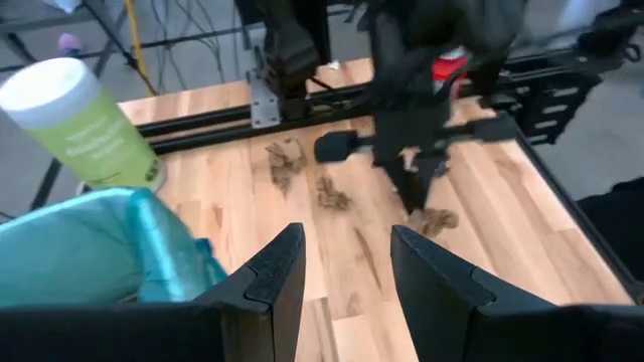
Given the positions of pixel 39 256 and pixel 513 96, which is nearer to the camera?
pixel 39 256

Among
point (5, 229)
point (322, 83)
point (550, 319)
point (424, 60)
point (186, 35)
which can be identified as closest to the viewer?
point (550, 319)

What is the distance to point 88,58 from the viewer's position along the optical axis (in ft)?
7.634

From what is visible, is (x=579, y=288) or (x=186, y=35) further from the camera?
(x=186, y=35)

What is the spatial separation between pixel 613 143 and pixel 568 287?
1580mm

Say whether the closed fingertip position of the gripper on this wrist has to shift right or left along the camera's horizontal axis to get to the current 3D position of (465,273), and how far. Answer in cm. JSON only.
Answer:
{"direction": "right", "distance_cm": 2.0}

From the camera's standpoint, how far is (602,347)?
1.45 inches

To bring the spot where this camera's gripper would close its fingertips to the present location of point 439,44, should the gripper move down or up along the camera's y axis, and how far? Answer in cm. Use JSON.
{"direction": "up", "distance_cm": 13.3}

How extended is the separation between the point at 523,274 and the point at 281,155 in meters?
0.406

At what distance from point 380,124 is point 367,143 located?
1.24 inches

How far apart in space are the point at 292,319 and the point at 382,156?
24.9 cm

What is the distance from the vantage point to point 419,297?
0.270ft

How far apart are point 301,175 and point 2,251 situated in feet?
1.309

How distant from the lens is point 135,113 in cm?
67.9

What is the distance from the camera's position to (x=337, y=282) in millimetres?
436

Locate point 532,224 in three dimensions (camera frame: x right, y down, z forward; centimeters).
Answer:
(29.7, 5.8, 46.1)

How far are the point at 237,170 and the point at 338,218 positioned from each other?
20.3 centimetres

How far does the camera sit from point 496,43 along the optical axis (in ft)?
0.760

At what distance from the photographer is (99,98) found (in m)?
0.434

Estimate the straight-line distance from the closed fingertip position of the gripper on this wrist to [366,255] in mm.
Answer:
358

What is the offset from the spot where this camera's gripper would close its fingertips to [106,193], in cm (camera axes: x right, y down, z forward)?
(-13.8, -1.4, 7.9)

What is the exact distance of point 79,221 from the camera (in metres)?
0.192

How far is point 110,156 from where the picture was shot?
18.40 inches

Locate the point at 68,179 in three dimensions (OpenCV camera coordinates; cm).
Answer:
(-133.3, -2.6, 167.9)

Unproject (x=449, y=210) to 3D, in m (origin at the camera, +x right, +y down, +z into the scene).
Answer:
(0.184, 0.039, 0.480)

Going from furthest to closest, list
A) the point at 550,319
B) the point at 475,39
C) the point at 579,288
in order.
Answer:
1. the point at 579,288
2. the point at 475,39
3. the point at 550,319
